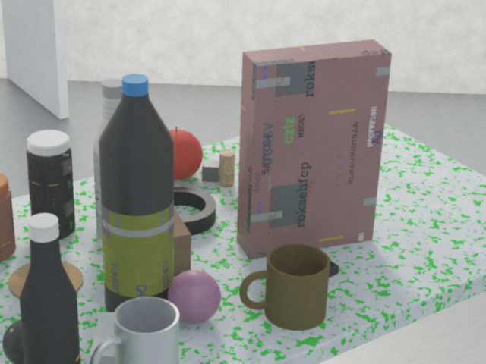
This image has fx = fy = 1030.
Q: How far from the cube near 210,171 is the jar near 52,178?
A: Approx. 30 centimetres.
Q: Estimate how far from the lens the ball near 195,296 is.
A: Approx. 125 centimetres.
Q: I want to know how far the cube near 210,171 is from the camera.
A: Approx. 162 centimetres.
Q: So how far away from us is the spot at 392,336 in this picture?
A: Approx. 287 centimetres.
Q: Can you measure the ball near 195,296 to the bottle near 48,299?
A: Approx. 24 centimetres.
Q: How far into the scene is the bottle near 48,299, counting from the camera?
A: Approx. 107 centimetres.
